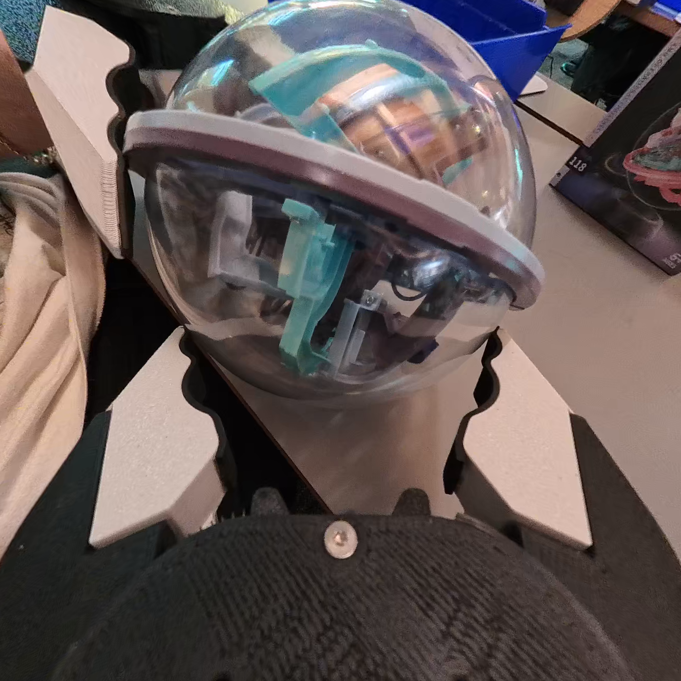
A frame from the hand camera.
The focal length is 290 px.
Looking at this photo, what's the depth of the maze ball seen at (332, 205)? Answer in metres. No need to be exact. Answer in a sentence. The maze ball seen at (332, 205) sits 0.06 m from the camera.
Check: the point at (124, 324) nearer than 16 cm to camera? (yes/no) No
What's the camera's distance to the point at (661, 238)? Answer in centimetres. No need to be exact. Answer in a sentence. The point at (661, 238) is at a depth of 30 cm.
